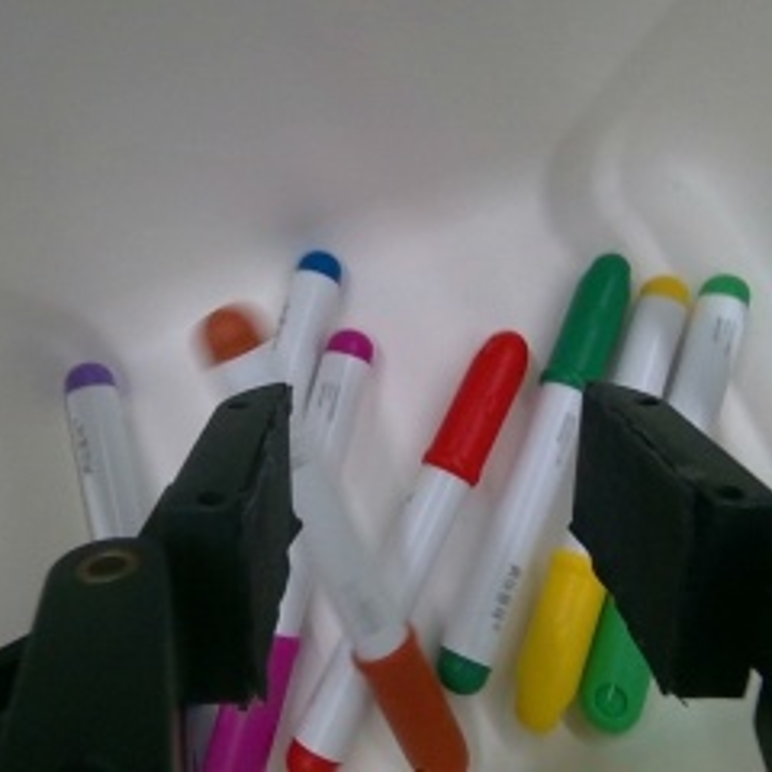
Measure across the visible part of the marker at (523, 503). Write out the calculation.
Actual size ≈ 13.7 cm
Endpoints: (455, 688), (616, 257)
Size in the image = √((616 − 455)² + (688 − 257)²) = 460 px
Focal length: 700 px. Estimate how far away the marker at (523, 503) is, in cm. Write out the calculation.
Distance from the camera = focal length × actual size / size in the image = 700 × 13.7 / 460 = 20.8 cm
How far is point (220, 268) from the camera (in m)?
0.213
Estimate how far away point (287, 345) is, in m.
0.212
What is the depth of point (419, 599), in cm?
20.3
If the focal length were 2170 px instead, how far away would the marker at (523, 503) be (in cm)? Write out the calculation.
Distance from the camera = focal length × actual size / size in the image = 2170 × 13.7 / 460 = 64.6 cm
